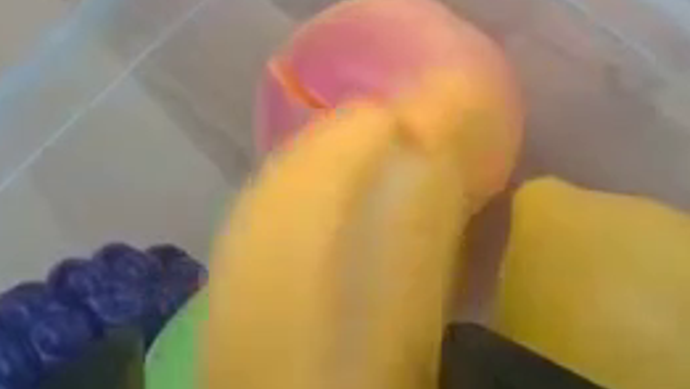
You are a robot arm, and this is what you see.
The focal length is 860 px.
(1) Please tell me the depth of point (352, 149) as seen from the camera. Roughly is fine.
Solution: about 5 inches
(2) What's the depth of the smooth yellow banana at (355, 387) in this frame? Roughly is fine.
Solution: about 4 inches
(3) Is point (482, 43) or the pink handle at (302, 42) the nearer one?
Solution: not visible
